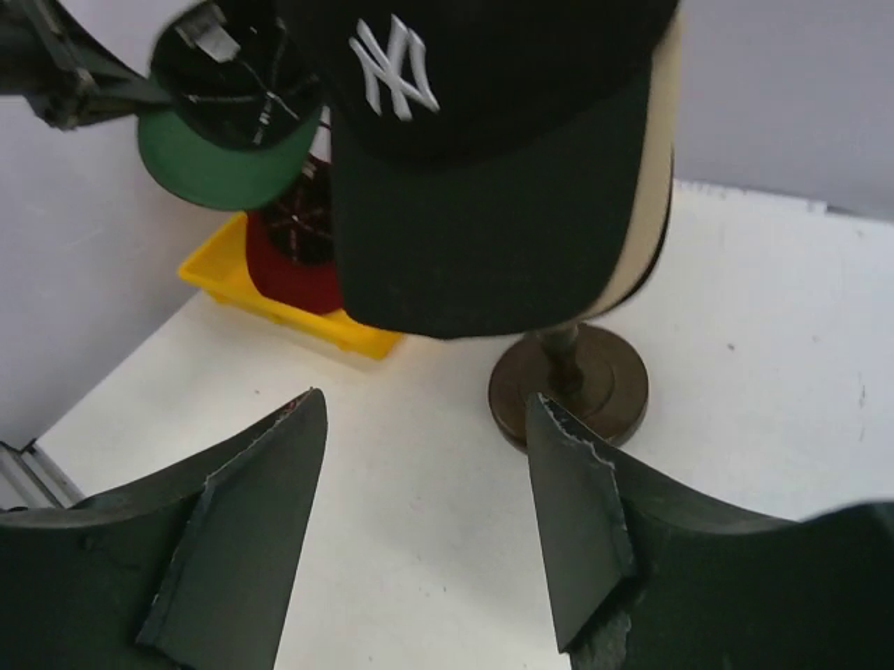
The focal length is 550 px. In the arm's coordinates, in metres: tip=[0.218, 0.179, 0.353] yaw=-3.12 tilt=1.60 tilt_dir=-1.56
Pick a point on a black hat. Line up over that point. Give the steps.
Black hat: at (475, 196)
Going straight down, the gripper lands at: (569, 661)
Offset right in the image ~ 0.015 m, ignoring height (the point only appears left of the landing spot because of the viewpoint)
Offset up in the image ~ 0.108 m
Image right, in the arm's axes = (cos(yaw), sin(yaw)) = (cos(-3.12), sin(-3.12)) = (-1.000, -0.022)
Image up, in the arm's axes = (-sin(yaw), cos(yaw)) = (0.022, -1.000)
Move = offset right * image right + offset up * image up = 0.015 * (-1.000, -0.022) + 0.108 * (0.022, -1.000) = (-0.013, -0.108) m
Goal = tip + move = (0.218, 0.179) + (-0.013, -0.108) = (0.205, 0.071) m
Distance to move = sqrt((-0.013)**2 + (-0.108)**2) = 0.109 m
Lined up already (within 0.02 m)? 0.109 >= 0.02, so no
